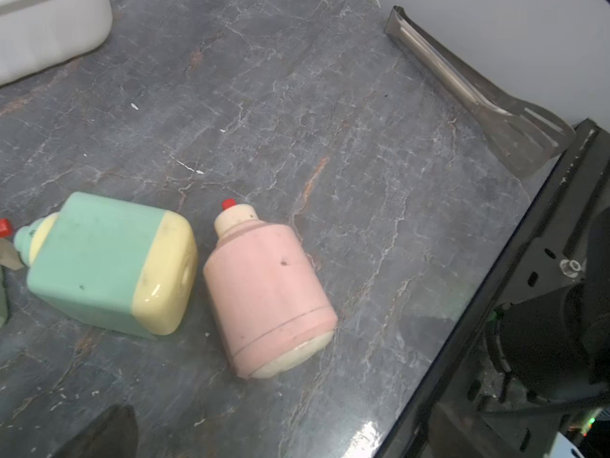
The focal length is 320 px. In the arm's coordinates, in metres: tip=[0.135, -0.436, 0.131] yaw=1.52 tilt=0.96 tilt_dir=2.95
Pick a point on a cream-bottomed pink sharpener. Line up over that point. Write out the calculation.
Cream-bottomed pink sharpener: at (267, 293)
Spot straight below the gripper: (245, 414)
Error right in the picture ≈ 0.001 m
Error up in the picture ≈ 0.047 m
Picture right, in the arm's axes = (cos(yaw), sin(yaw)) = (cos(1.52), sin(1.52)) = (0.051, 0.999)
Picture up, in the arm's axes = (-sin(yaw), cos(yaw)) = (-0.999, 0.051)
Move = error right * picture right + error up * picture up = 0.001 * (0.051, 0.999) + 0.047 * (-0.999, 0.051) = (-0.047, 0.003) m
Target = tip + move = (0.135, -0.436) + (-0.047, 0.003) = (0.088, -0.433) m
Length of the move = sqrt((-0.047)^2 + 0.003^2) = 0.047 m
Already lined up (within 0.02 m)? 0.047 >= 0.02, so no
